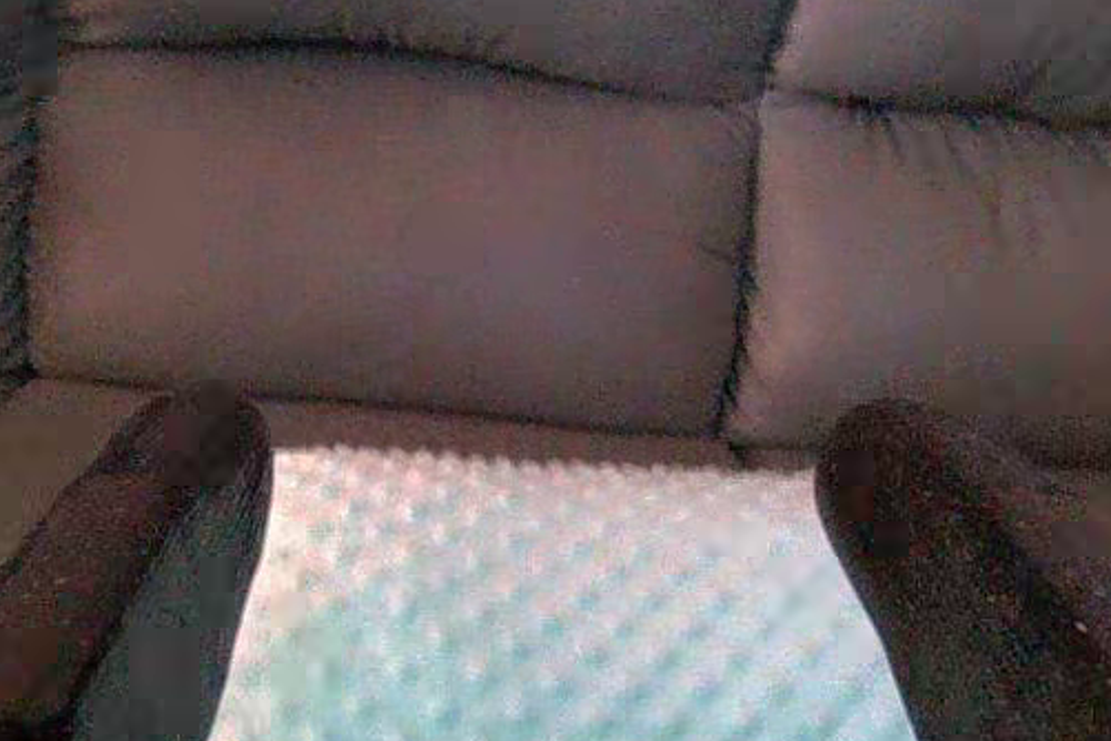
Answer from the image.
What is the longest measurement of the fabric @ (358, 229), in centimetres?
51.4
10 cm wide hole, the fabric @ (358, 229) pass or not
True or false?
false
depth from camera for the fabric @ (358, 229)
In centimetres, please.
63.2
